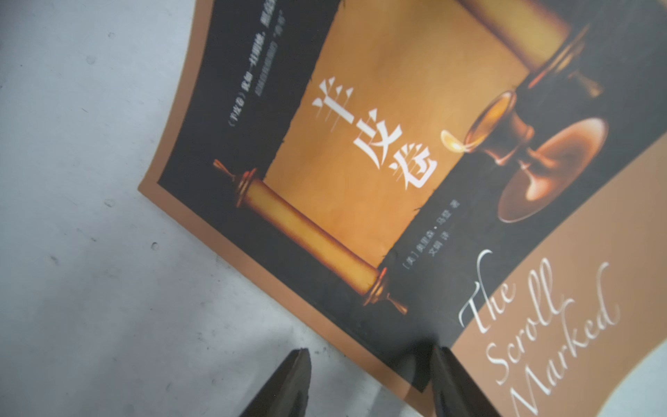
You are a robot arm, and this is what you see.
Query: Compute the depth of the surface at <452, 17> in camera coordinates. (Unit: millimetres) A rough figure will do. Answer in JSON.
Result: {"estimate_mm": 80}
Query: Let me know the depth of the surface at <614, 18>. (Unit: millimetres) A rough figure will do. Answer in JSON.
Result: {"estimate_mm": 73}
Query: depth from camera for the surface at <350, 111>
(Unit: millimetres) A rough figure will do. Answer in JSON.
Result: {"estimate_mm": 93}
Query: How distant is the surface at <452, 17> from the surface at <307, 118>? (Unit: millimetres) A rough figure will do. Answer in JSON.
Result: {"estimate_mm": 61}
